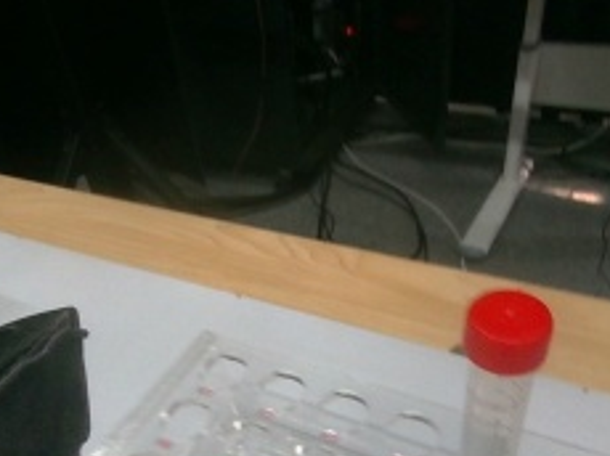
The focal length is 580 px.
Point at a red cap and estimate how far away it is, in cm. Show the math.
Location: (507, 332)
Opposite edges: (499, 373), (516, 292)
Size in pixels = √((516 - 499)² + (373 - 292)²) = 83 px
Physical size ≈ 2.1 cm
Depth = focal length · physical size / size in pixels = 580 · 2.1 / 83 = 14.7 cm
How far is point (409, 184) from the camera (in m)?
1.706
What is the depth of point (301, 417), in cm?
19.4
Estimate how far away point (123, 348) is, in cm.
33.3
